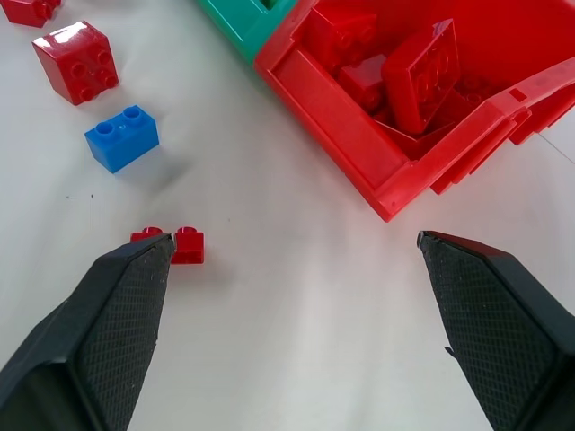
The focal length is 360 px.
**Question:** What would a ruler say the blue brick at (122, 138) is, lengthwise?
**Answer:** 0.038m

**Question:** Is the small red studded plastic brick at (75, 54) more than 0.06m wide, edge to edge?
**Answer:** No

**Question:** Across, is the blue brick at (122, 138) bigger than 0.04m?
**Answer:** No

